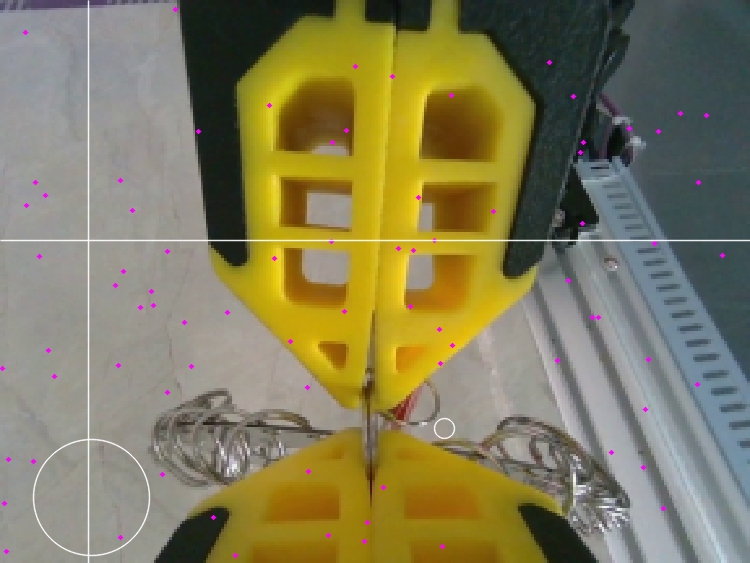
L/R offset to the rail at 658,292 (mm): 209 right
